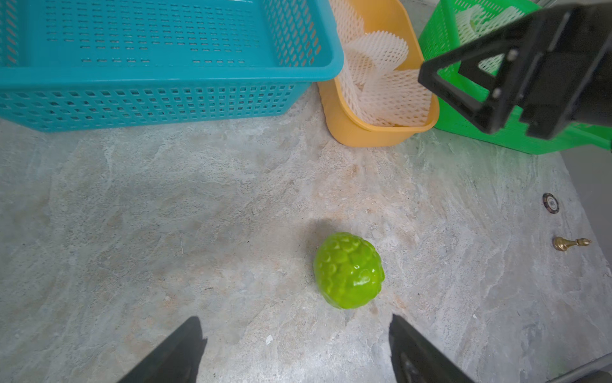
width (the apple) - 0.07 m
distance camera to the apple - 0.21 m
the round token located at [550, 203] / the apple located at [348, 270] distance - 0.50 m
